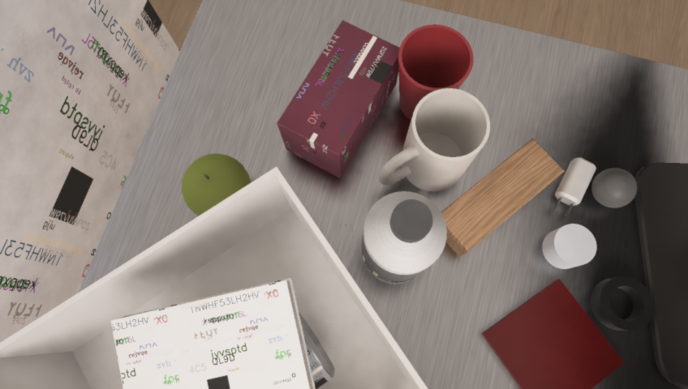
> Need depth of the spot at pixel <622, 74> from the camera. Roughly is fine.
21in
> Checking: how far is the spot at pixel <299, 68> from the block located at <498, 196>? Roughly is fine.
10in
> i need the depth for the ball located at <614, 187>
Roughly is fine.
19in
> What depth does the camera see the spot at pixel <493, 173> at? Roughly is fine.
19in
